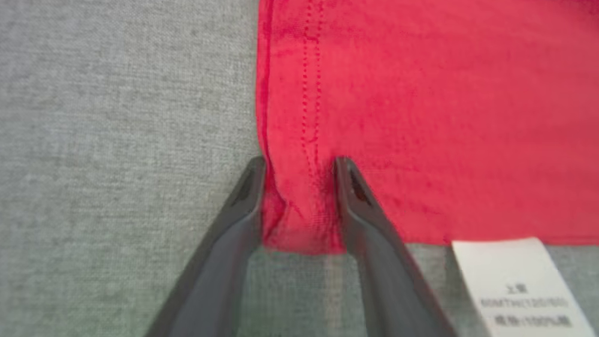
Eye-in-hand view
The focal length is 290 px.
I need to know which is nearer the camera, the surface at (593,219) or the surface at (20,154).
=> The surface at (20,154).
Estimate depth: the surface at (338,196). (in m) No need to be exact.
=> Approximately 0.09 metres.
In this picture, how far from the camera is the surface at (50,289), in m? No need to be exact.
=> Approximately 0.07 metres.
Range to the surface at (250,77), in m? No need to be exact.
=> Approximately 0.09 metres.
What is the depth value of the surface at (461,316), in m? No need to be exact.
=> Approximately 0.09 metres.
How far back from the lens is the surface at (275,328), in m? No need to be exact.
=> Approximately 0.08 metres.
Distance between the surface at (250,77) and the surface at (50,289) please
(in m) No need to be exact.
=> Approximately 0.08 metres.
